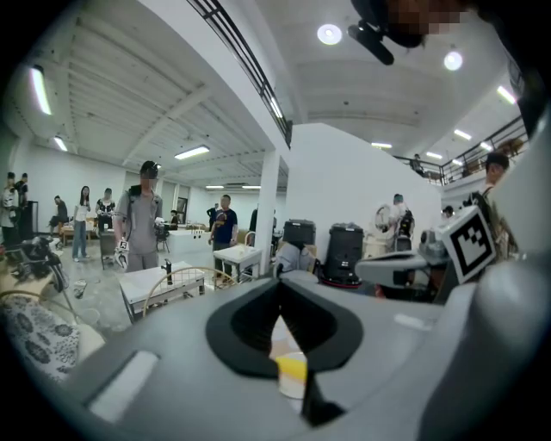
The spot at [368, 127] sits 4.9 m from the camera.
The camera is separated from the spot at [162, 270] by 0.9 m.
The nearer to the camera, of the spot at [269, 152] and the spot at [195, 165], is the spot at [269, 152].
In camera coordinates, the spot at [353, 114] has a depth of 4.4 m.
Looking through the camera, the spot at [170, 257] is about 2.9 m away.
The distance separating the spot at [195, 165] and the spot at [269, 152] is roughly 2.8 m.
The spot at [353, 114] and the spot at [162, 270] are 7.6 m apart.
